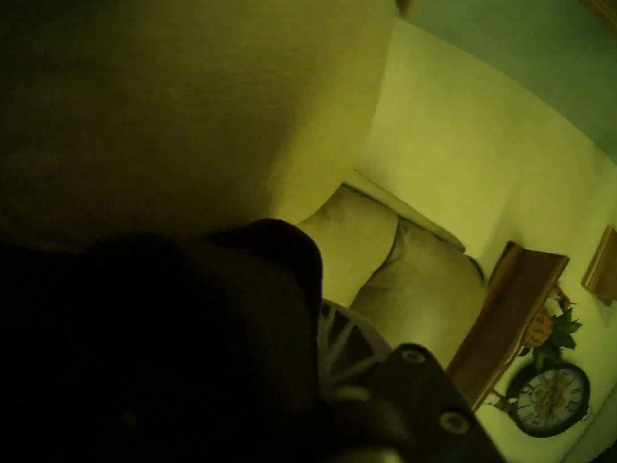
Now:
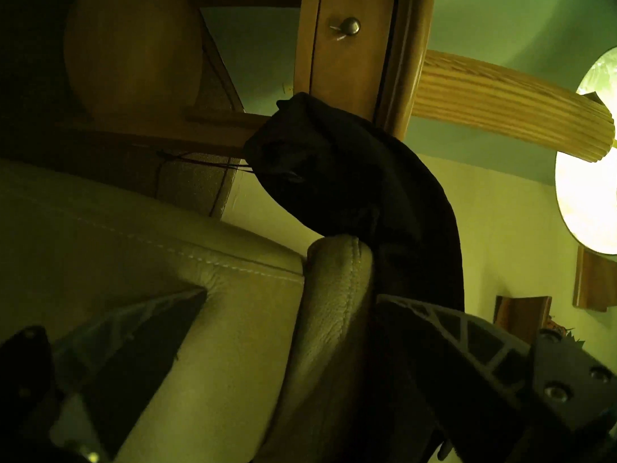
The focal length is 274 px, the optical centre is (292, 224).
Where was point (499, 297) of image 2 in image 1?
[511, 243]
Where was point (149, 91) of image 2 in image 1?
out of view
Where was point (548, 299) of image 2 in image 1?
[565, 259]
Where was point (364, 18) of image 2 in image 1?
out of view
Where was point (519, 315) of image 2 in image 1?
[526, 268]
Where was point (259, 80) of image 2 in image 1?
out of view
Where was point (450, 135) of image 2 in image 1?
[516, 44]
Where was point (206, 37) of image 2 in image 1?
out of view
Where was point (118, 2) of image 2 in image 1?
out of view
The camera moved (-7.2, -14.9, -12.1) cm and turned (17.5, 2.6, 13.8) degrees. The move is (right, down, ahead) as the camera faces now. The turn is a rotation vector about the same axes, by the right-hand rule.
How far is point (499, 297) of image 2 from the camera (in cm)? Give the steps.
Same point in image 1: (511, 243)
Lens distortion: too large to triangulate
Depth ≈ 110.1 cm
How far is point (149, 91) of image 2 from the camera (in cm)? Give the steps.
Same point in image 1: out of view, so can't triangulate
Depth ≈ 55.8 cm
